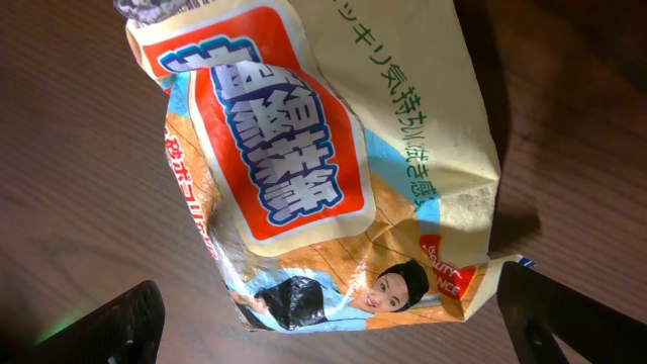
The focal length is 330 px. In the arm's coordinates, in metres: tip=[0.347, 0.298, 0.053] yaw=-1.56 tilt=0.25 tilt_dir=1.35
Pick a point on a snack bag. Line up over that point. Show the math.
Snack bag: pixel (331, 153)
Spot straight below the gripper: (333, 265)
Error right in the picture ≈ -0.003 m
Error up in the picture ≈ 0.038 m
Picture right, in the arm's axes = (cos(yaw), sin(yaw)) = (cos(-1.56), sin(-1.56)) = (0.011, -1.000)
Picture up, in the arm's axes = (-sin(yaw), cos(yaw)) = (1.000, 0.011)
Move = error right × picture right + error up × picture up = -0.003 × (0.011, -1.000) + 0.038 × (1.000, 0.011) = (0.038, 0.003) m
Target = tip + move = (0.347, 0.298) + (0.038, 0.003) = (0.385, 0.301) m
Length of the move = √(0.038² + 0.003²) = 0.038 m
Already lined up (within 0.02 m)? 0.038 ≥ 0.02, so no
